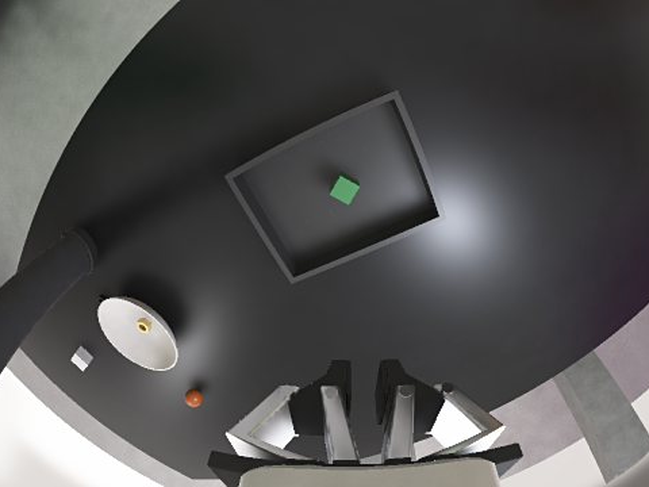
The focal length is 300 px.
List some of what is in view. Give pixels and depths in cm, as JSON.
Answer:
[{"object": "tray", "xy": [310, 173], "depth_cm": 34.4}, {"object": "cube", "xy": [344, 187], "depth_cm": 32.4}, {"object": "bowl", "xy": [131, 340], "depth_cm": 48.6}, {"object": "block", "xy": [81, 359], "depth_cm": 52.6}, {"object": "ball", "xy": [194, 398], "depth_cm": 53.2}]

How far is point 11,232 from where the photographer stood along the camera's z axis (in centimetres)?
112.6

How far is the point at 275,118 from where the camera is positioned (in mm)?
318

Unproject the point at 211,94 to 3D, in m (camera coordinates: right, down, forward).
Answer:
(-0.135, -0.176, 0.305)

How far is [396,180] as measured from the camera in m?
0.342

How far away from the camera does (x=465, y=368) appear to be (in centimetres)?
49.8

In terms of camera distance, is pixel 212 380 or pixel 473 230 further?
pixel 212 380

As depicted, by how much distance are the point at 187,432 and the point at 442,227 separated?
33.60 inches

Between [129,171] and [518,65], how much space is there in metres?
0.533

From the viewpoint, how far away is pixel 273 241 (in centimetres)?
36.1

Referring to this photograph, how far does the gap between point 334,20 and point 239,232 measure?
0.939 feet

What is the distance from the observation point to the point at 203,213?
375 millimetres

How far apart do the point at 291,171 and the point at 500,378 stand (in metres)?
0.590

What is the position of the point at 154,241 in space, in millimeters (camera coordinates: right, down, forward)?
(-255, -3, 398)

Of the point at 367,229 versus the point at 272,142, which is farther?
the point at 367,229

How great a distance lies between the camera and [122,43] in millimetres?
740

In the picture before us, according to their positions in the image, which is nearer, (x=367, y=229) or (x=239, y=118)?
(x=239, y=118)

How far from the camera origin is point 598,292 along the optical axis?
41.3 cm
